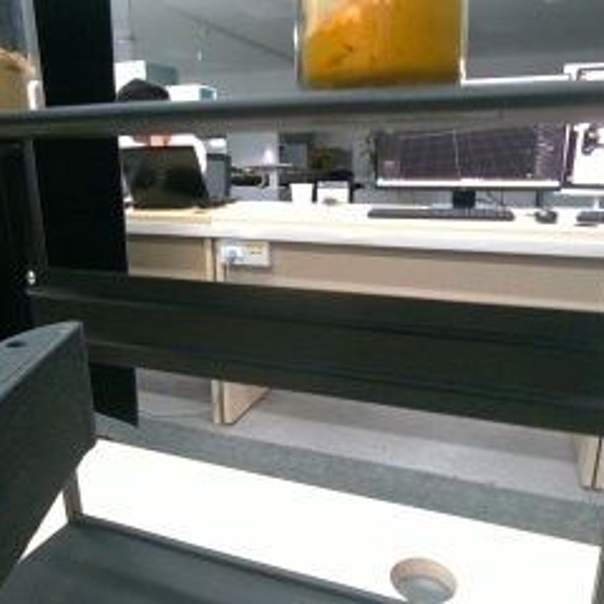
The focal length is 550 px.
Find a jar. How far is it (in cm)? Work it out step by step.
Position in the image: (371, 44)
Edge pixels: (298, 44), (464, 44)
Span in the image = 464 - 298 = 166 px
True span ≈ 5.4 cm
Depth = focal length * true span / span in the image = 550 * 5.4 / 166 = 17.9 cm
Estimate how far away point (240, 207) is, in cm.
200.8
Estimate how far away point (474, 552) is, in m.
0.380
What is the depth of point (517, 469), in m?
1.679
